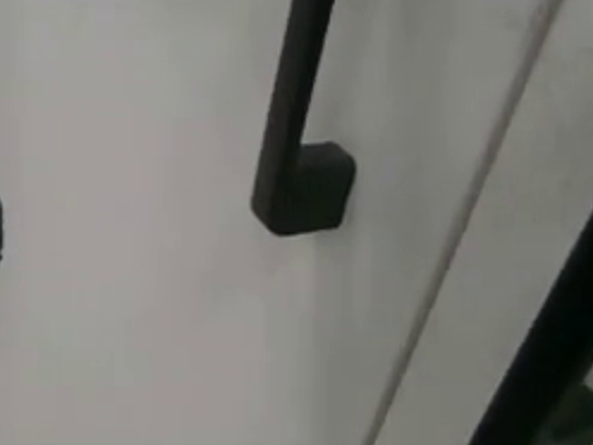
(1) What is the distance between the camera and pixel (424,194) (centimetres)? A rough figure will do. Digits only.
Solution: 17
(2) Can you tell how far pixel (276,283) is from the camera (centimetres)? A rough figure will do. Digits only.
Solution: 23
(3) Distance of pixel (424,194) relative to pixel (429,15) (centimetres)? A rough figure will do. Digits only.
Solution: 4
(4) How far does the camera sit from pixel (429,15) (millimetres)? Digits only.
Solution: 166
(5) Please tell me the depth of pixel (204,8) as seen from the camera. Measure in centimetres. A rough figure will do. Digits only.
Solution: 24
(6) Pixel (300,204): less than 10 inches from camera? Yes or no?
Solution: yes
